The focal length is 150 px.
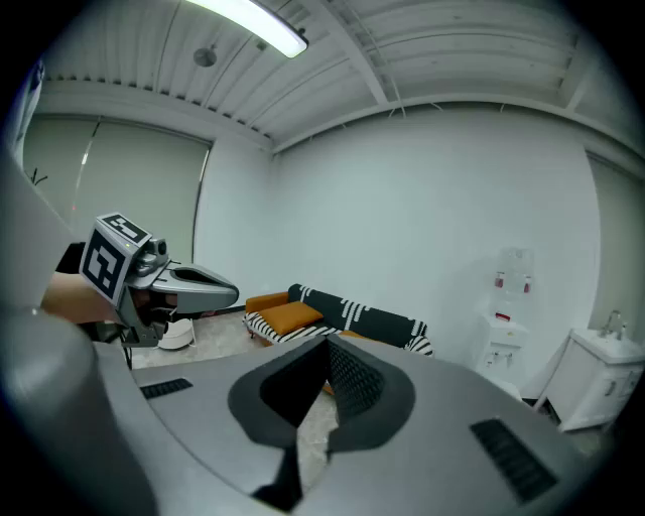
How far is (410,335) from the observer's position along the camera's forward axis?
104.2 cm

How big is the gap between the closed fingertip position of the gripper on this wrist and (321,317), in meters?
1.51

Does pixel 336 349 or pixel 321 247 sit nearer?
pixel 336 349

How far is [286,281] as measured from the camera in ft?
6.79

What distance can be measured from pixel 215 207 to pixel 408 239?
7.696 feet

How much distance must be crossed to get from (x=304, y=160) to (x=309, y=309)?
6.575 feet

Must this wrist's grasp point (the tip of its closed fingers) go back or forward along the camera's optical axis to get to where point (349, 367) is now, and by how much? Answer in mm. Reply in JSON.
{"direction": "back", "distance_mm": 30}

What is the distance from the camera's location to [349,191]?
1.53 m

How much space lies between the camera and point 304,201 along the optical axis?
6.298ft

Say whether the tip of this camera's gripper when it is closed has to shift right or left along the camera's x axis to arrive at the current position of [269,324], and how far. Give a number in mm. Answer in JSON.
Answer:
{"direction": "left", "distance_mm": 495}

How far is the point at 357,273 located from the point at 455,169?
127.9 centimetres

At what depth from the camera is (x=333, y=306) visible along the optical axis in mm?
1500

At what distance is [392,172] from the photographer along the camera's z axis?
1.26 metres

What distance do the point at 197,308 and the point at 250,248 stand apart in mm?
2321

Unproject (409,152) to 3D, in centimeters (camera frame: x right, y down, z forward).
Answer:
(78.7, -99.5, 115.1)

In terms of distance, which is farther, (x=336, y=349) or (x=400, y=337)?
(x=400, y=337)

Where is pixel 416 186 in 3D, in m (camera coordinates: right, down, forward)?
(0.788, -0.622, 1.133)

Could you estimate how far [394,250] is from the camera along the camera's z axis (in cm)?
124.7

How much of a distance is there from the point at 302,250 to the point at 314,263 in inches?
10.27

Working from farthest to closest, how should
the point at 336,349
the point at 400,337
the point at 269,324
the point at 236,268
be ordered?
1. the point at 236,268
2. the point at 269,324
3. the point at 400,337
4. the point at 336,349

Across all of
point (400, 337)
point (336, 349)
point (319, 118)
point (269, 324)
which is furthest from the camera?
point (319, 118)

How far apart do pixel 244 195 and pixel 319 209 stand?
124.6cm

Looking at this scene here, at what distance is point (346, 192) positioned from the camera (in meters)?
1.55

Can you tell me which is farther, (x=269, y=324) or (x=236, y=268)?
(x=236, y=268)

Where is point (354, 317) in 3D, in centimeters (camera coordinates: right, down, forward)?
(26.5, 54.9, 134.4)

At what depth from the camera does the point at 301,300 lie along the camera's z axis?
1.73 metres

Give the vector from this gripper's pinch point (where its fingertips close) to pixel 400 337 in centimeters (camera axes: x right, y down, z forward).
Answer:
(61.1, 57.9, 97.1)
